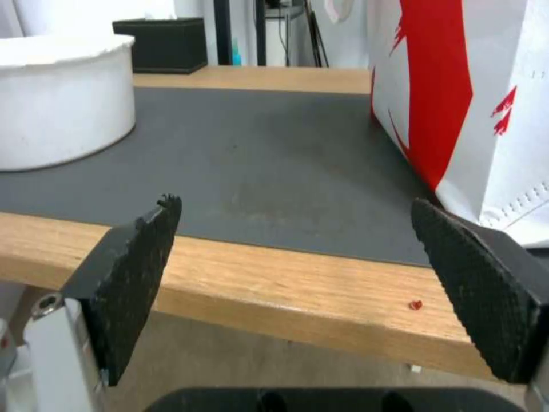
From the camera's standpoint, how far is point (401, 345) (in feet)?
0.636

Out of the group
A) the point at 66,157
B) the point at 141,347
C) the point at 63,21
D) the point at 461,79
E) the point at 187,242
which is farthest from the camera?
the point at 141,347

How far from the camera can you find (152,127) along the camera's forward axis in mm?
456

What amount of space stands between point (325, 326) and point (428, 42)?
193 millimetres

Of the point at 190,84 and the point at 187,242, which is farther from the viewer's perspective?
the point at 190,84

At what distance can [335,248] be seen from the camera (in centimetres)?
24.8

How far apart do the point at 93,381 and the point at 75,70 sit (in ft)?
1.156

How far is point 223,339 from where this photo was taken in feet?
3.648

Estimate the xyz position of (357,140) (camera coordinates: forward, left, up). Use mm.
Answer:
(402, -118, 70)

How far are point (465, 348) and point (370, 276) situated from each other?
0.071 meters

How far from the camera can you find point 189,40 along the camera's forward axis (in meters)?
0.715

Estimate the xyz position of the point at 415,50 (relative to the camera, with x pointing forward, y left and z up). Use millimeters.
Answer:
(246, -125, 104)

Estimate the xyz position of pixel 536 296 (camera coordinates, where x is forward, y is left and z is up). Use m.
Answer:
(0.070, -0.067, -0.018)

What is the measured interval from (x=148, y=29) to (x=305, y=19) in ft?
7.511

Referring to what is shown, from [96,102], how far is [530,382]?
43.3 cm

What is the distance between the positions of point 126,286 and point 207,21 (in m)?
1.032

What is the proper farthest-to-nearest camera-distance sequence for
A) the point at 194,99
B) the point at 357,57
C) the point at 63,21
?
the point at 357,57 > the point at 63,21 > the point at 194,99

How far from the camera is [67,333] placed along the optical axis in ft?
0.212

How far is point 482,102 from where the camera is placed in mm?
199

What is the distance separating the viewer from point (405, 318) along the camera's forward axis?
0.198 metres

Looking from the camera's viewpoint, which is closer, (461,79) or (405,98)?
(461,79)

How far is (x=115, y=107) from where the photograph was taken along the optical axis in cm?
38.7

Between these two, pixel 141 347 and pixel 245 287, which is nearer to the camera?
pixel 245 287
